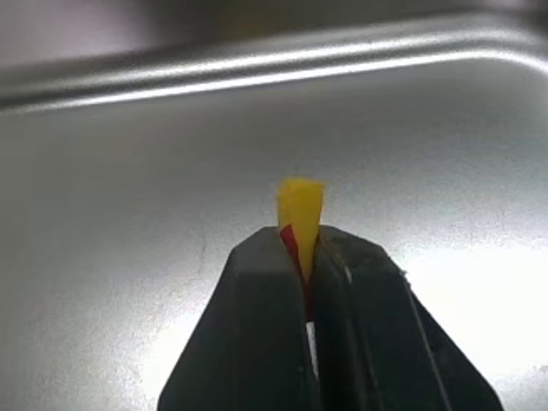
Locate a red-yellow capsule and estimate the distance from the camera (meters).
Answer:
(297, 208), 0.093 meters

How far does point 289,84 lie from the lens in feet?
0.435

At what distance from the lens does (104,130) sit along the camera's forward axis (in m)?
0.129

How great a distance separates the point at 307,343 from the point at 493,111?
0.078 meters

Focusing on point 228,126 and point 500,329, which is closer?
point 500,329

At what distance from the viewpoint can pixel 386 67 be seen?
0.436ft

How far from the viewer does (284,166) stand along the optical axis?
0.125 metres

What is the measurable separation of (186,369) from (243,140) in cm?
6.6

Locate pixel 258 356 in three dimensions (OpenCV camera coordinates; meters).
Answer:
(-0.001, 0.015, 0.067)

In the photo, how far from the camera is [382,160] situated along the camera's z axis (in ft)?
0.408

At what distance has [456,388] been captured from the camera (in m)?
0.067

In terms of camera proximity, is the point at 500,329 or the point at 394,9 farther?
the point at 394,9

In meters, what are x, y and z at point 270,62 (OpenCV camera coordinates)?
(-0.001, -0.029, 0.134)

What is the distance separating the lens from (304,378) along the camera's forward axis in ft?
0.212

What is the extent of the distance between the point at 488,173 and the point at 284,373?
0.072 meters

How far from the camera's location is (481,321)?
0.360 feet
